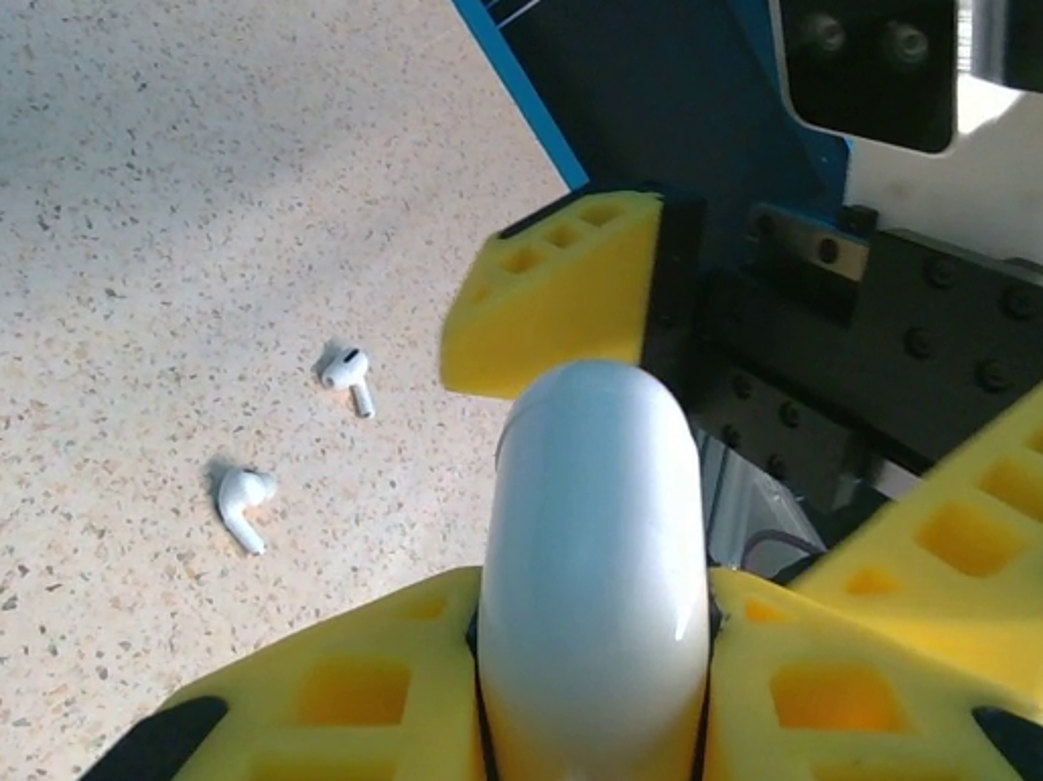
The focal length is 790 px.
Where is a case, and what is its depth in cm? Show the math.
Pixel: (595, 552)
Edge pixels: (481, 587), (707, 587)
Apparent span = 707 - 481 = 226 px
Physical span: about 2.0 cm
Distance from the camera = focal length * physical span / apparent span = 790 * 2.0 / 226 = 7.0 cm
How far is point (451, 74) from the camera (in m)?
0.556
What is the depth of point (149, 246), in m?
0.307
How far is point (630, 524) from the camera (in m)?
0.067
